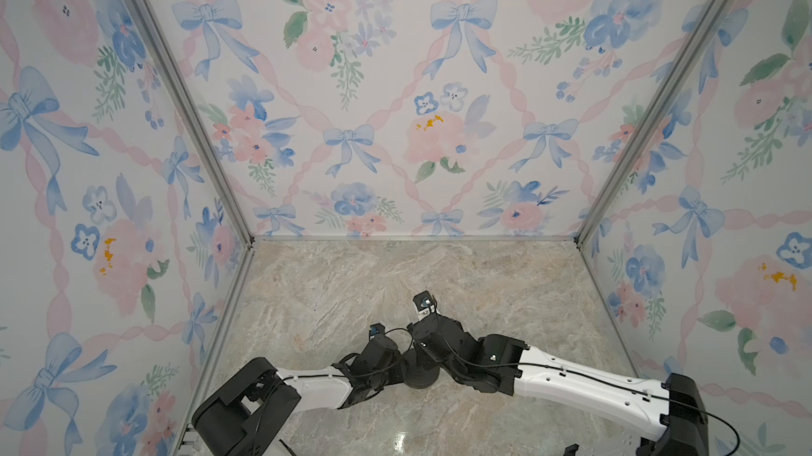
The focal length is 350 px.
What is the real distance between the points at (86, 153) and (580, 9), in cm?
101.1
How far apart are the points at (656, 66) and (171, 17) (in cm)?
111.3
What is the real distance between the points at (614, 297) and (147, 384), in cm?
128.9
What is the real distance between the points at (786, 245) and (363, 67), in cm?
91.3
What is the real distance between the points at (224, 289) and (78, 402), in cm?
57.6
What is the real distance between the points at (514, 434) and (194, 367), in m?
0.851
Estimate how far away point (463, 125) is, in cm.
95.5
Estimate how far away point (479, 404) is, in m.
0.874
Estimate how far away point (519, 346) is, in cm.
52.6
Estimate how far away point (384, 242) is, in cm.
122.6
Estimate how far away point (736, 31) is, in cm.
70.3
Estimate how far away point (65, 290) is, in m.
0.559
